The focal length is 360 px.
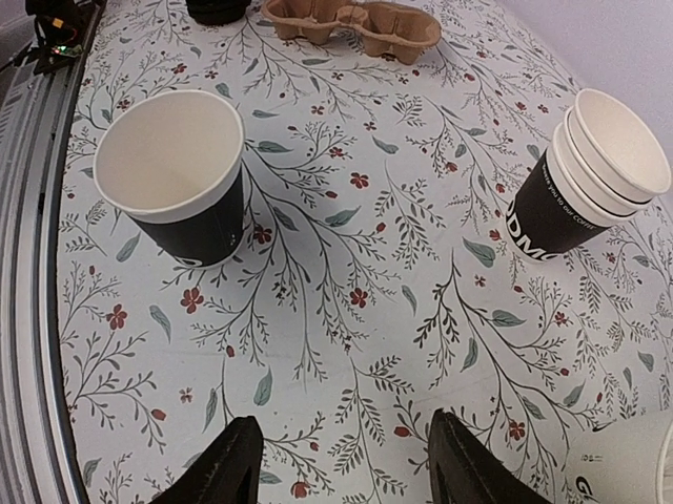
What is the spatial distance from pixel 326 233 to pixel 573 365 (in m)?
0.242

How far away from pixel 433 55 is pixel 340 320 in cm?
36.0

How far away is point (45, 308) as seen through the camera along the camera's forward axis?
8.84 inches

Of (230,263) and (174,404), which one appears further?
(230,263)

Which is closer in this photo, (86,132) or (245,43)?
(86,132)

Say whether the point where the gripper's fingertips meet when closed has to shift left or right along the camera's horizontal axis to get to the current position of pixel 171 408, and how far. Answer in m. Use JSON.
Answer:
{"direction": "left", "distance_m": 0.115}

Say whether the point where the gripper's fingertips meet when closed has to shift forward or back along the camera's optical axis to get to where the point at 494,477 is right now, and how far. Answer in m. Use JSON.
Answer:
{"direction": "back", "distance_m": 0.035}

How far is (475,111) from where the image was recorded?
1.198 ft

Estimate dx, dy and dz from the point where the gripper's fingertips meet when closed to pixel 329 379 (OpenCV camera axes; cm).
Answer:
(-0.7, 3.6, 14.0)

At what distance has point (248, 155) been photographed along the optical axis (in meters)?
0.305

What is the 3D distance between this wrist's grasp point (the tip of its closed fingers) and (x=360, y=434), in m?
0.146

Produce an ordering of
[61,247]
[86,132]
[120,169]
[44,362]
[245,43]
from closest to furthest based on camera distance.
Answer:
[120,169]
[44,362]
[61,247]
[86,132]
[245,43]

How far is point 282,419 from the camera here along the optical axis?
219 millimetres

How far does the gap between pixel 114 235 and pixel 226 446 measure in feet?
0.823

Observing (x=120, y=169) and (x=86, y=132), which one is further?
(x=86, y=132)

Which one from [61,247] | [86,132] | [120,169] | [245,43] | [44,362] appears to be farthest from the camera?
[245,43]

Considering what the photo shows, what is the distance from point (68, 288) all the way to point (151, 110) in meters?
0.164

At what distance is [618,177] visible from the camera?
0.164 m

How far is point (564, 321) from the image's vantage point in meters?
0.268

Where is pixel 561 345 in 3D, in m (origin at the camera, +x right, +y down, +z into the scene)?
(0.191, 0.082, 0.259)

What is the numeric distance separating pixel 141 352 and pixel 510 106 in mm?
459

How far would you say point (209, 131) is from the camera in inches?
8.24

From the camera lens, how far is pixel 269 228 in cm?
27.7

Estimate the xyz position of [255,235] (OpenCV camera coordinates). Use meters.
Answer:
(-0.064, -0.011, 0.273)

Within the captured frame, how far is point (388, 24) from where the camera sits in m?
0.395

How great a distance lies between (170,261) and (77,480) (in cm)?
18.9

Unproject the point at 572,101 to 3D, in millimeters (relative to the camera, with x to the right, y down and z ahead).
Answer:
(342, -216, 414)
